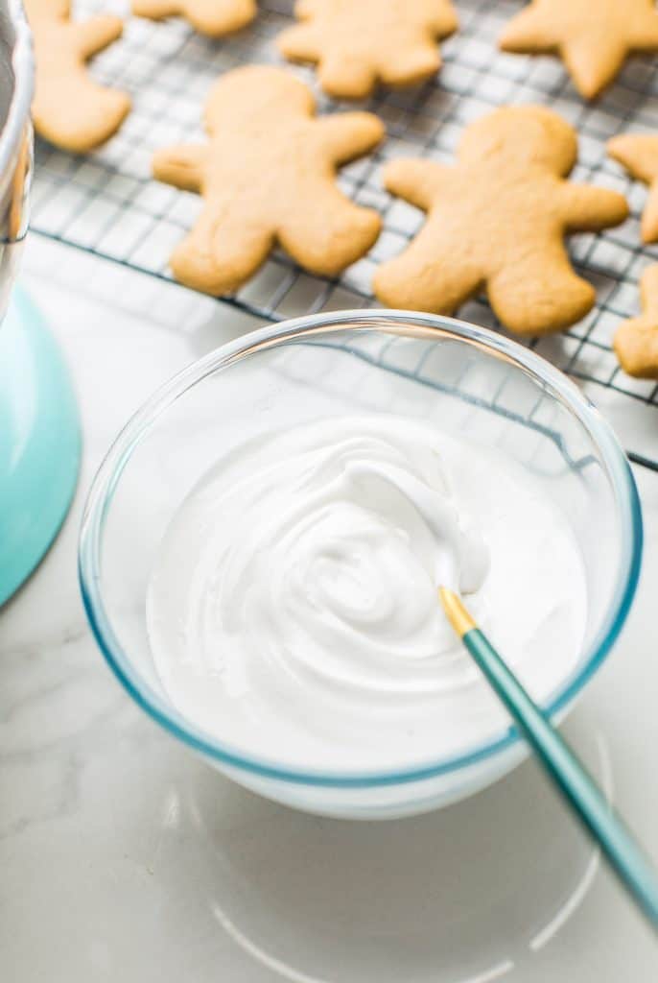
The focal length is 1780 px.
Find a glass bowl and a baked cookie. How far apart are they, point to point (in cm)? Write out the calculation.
Glass bowl: pixel (323, 388), depth ≈ 57.6 cm
Baked cookie: pixel (500, 224), depth ≈ 60.2 cm
Difference in the image plane ≈ 8.3 cm
Depth difference = 60.2 − 57.6 = 2.6 cm
Total distance = √(difference in the image plane² + depth difference²) = √(8.3² + 2.6²) = 8.7 cm
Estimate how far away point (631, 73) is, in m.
0.663
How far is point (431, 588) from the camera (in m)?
0.505
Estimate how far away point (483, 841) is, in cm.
51.6
